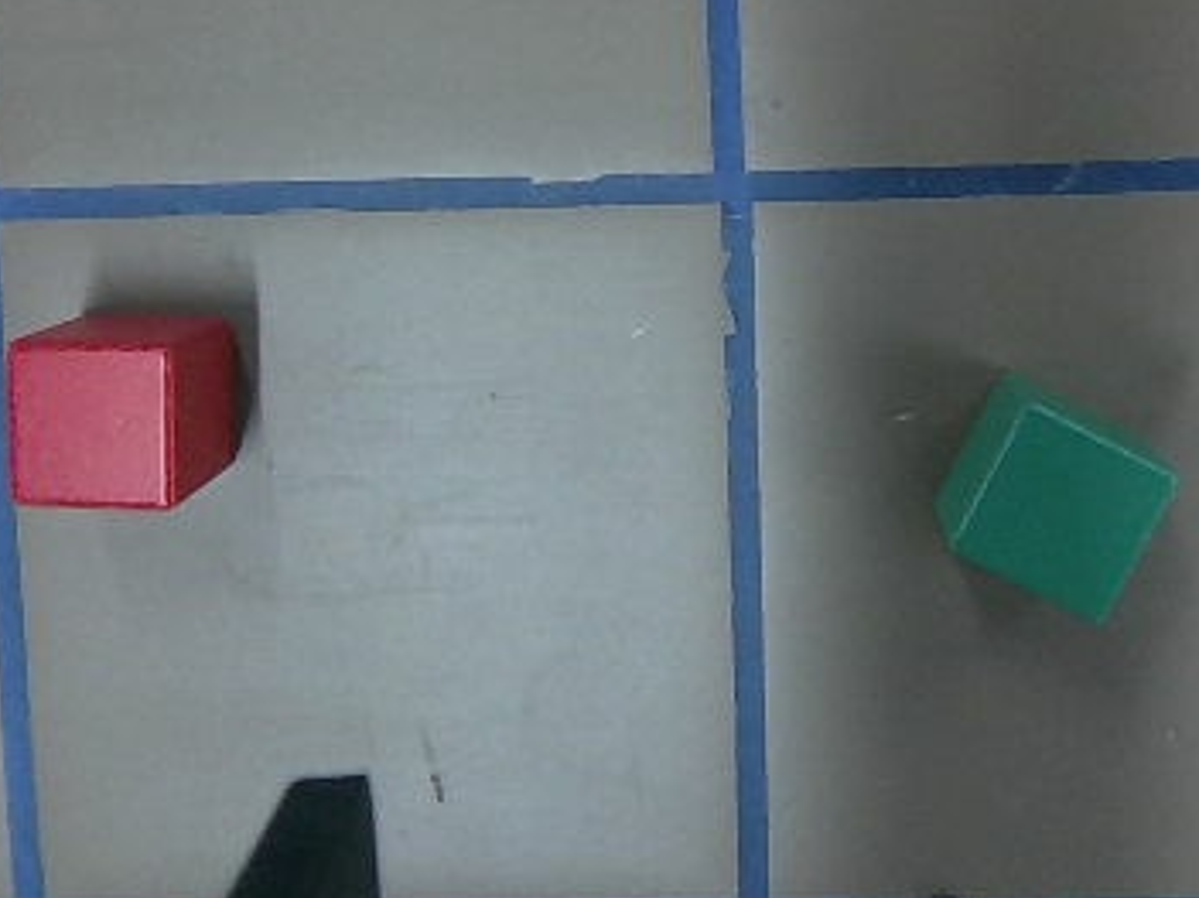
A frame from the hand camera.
The span of the green cube near 1050,503 from edge to edge is 60 millimetres.
Measured from the camera, the green cube near 1050,503 is 449 millimetres away.
